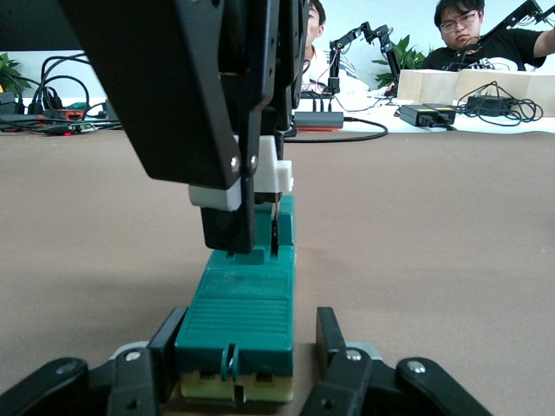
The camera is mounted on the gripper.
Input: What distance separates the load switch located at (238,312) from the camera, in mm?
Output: 138 mm
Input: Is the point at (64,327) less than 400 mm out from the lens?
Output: yes
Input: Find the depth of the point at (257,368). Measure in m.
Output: 0.124 m
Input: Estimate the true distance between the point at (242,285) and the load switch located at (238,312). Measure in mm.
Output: 17 mm
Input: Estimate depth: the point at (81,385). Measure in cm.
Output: 10.3 cm
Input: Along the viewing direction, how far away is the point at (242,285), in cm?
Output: 15.3 cm
